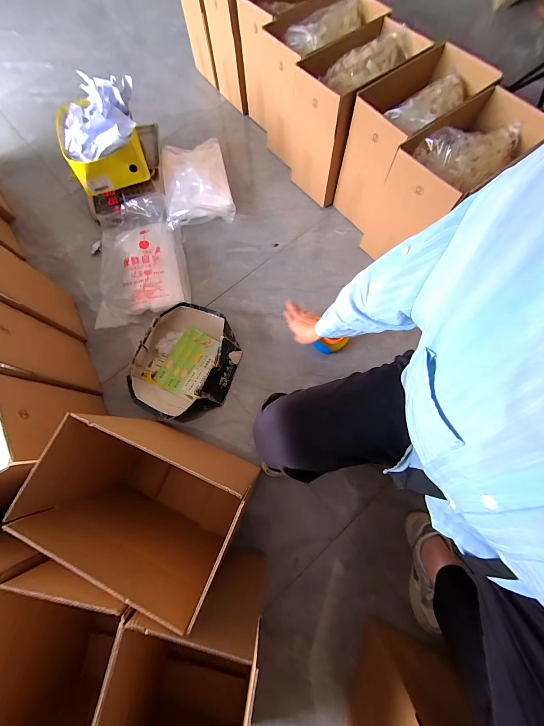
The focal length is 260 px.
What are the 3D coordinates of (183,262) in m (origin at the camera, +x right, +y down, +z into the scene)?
(-0.306, -0.346, 0.894)

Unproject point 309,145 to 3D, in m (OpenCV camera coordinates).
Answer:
(0.126, -0.732, 0.873)

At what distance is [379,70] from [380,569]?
142.3 cm

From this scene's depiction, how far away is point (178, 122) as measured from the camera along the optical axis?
1.171m

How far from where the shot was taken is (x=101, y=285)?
0.904 metres

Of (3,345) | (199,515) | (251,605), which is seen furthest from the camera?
(199,515)

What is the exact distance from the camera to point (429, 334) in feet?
0.966

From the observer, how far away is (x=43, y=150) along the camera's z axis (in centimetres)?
102.3

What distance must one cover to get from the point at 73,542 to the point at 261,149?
1.374 meters

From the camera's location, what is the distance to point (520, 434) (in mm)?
199

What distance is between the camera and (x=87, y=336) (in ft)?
2.810

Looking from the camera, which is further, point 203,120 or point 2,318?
point 203,120

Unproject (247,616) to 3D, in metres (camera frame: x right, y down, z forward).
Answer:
(-0.059, 0.601, 0.617)

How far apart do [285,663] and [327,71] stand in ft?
5.163

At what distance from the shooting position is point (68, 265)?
3.190 feet

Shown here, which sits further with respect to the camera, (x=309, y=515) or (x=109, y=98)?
(x=109, y=98)

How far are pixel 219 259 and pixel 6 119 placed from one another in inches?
51.33

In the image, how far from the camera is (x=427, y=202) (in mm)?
646

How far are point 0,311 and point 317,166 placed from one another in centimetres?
100.3

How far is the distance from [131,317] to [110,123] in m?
0.561

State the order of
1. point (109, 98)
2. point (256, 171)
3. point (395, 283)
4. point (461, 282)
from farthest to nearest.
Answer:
point (256, 171)
point (109, 98)
point (395, 283)
point (461, 282)

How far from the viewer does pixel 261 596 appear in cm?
64.0
